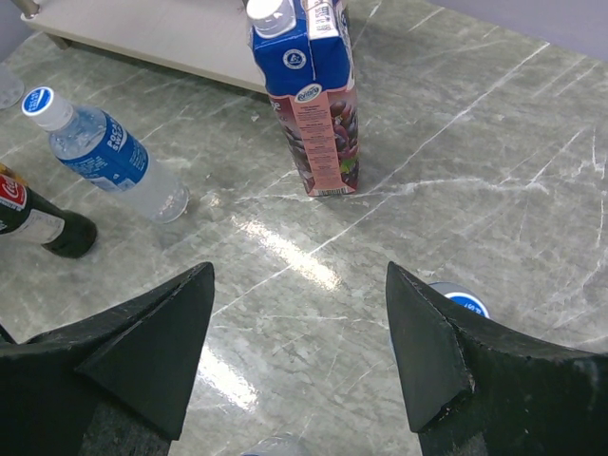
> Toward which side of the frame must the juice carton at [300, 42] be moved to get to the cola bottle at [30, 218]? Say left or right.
left
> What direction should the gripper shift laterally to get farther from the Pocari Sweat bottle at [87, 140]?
right
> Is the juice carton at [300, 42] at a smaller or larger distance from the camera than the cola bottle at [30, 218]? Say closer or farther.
closer
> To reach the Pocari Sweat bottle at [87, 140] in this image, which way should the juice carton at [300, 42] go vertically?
down
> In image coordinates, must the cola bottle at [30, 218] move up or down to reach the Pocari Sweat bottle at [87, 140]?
up
